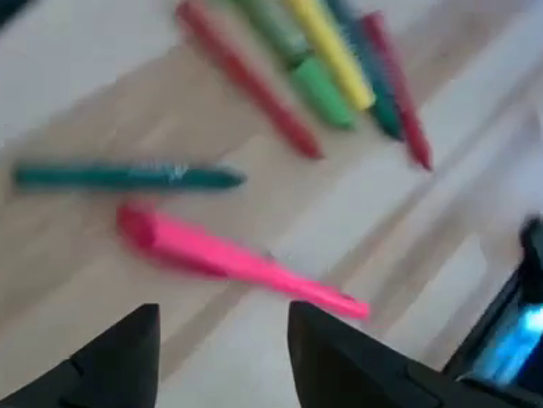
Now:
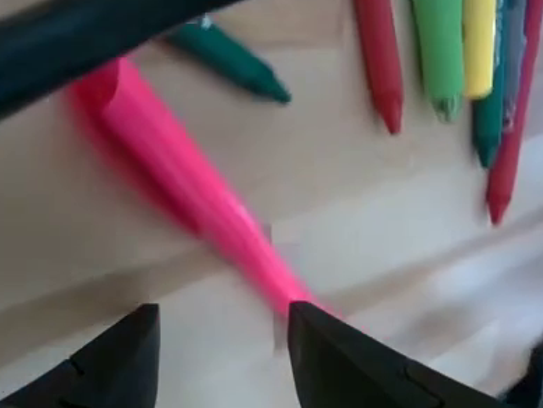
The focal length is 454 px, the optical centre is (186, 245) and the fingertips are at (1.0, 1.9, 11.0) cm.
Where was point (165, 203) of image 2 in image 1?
[202, 272]
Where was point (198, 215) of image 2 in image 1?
[225, 269]
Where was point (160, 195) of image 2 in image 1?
[198, 270]
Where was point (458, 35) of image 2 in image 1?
[332, 86]
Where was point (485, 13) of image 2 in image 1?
[344, 62]
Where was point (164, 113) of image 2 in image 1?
[178, 227]
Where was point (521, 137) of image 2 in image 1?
[415, 109]
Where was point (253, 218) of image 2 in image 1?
[257, 253]
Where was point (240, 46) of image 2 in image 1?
[200, 169]
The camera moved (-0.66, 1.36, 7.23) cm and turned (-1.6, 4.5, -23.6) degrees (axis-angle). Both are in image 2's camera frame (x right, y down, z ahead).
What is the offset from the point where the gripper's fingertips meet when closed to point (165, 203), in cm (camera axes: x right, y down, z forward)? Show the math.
Same point in image 1: (202, 272)
Lens distortion: small
With the camera's turn undone = (202, 272) rotated by (1.6, -4.5, 23.6) degrees = (158, 257)
Parallax in y = 257 - 203 = 54 px
Pixels from centre = 257 - 245 = 12 px
Depth = (focal length × move down - pixels from centre × move ahead) / parallax = (454 × 1.36 - 12 × 7.23) / 54 = (617.44 - 86.76) / 54 = 530.68 / 54 = 9.8 cm
Right of the camera = (x - centre x) × depth / focal length = (165 - 186) × 9.8 / 454 = -0.5 cm
Down from the camera = (y - centre y) × depth / focal length = (203 - 245) × 9.8 / 454 = -0.9 cm
From the fingertips = (right, down, depth) - fingertips = (-0.5, -0.9, 9.8) - (1.0, 1.9, 11.0) = (-1.5, -2.8, -1.2) cm
Would the fingertips close on that exact spot? no
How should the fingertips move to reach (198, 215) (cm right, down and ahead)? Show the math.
Same point in image 1: (225, 269)
Lens distortion: small
With the camera's turn undone = (225, 269) rotated by (1.6, -4.5, 23.6) degrees = (180, 263)
Parallax in y = 263 - 215 = 48 px
Pixels from centre = 263 - 245 = 18 px
Depth = (focal length × move down - pixels from centre × move ahead) / parallax = (454 × 1.36 - 18 × 7.23) / 48 = (617.44 - 130.14) / 48 = 487.3 / 48 = 10.2 cm
Right of the camera = (x - centre x) × depth / focal length = (198 - 186) × 10.2 / 454 = 0.3 cm
Down from the camera = (y - centre y) × depth / focal length = (215 - 245) × 10.2 / 454 = -0.7 cm
From the fingertips = (right, down, depth) - fingertips = (0.3, -0.7, 10.2) - (1.0, 1.9, 11.0) = (-0.7, -2.6, -0.8) cm
Would the fingertips close on that exact spot? no
